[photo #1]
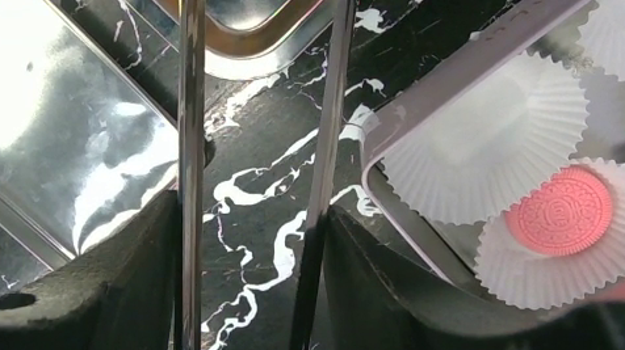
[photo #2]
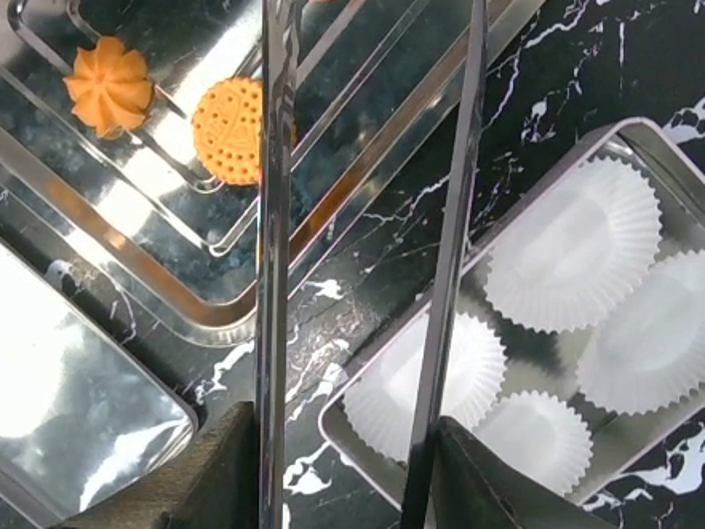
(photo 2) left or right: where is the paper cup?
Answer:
Right.
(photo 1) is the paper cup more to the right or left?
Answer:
Right.
